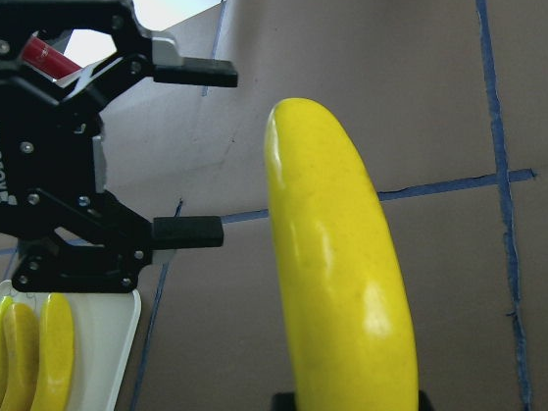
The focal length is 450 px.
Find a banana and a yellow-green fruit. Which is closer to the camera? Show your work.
Banana: pixel (349, 328), depth ≈ 10.9 cm
Yellow-green fruit: pixel (20, 318), depth ≈ 63.4 cm
Comparison: 10.9 < 63.4
Closer: banana
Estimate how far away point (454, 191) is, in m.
0.40
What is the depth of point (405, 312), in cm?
11.9
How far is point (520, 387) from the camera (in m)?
0.31
